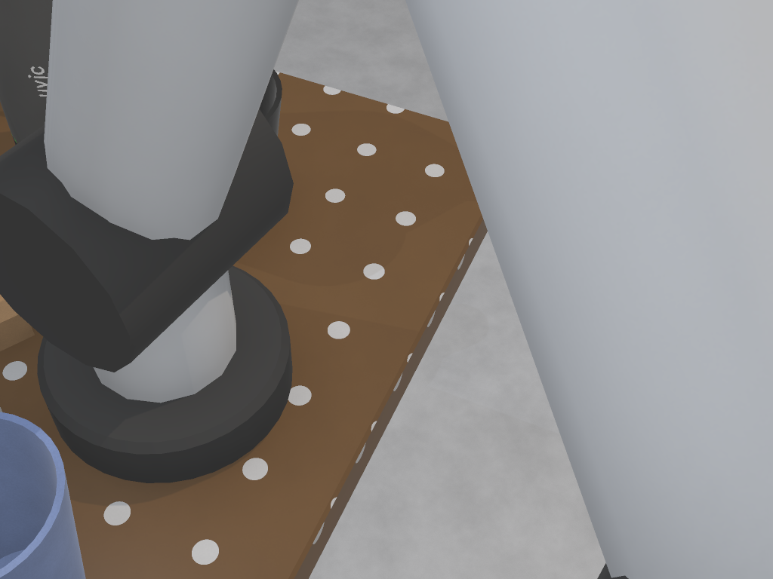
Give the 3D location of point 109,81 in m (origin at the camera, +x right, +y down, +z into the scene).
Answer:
(-0.084, -0.063, 0.293)

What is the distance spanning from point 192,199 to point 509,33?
9.01 inches

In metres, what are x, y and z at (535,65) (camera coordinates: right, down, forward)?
(0.022, -0.033, 0.141)

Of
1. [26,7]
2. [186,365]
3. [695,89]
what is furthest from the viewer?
[26,7]

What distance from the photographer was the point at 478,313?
1452 mm

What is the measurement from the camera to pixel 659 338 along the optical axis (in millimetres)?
143

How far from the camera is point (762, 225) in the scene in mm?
135

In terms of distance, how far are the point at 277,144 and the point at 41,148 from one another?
96 millimetres

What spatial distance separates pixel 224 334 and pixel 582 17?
348 millimetres

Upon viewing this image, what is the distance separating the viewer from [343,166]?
627 millimetres

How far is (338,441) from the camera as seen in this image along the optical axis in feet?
1.611

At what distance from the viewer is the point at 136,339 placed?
37.7 cm

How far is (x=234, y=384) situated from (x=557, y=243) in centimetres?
34.0

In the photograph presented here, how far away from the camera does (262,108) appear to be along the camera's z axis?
22.06 inches

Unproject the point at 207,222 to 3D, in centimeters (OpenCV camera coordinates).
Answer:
(-7.1, -2.7, 38.4)

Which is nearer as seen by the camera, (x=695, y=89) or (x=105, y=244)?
(x=695, y=89)

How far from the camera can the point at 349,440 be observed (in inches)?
19.35

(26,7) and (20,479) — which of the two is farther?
(26,7)

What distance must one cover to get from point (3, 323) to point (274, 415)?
0.156 metres

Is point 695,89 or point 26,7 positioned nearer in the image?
point 695,89

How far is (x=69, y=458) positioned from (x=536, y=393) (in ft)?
3.133

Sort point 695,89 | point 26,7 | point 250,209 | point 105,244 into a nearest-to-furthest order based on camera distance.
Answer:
point 695,89 < point 105,244 < point 250,209 < point 26,7

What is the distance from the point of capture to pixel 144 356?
1.425ft
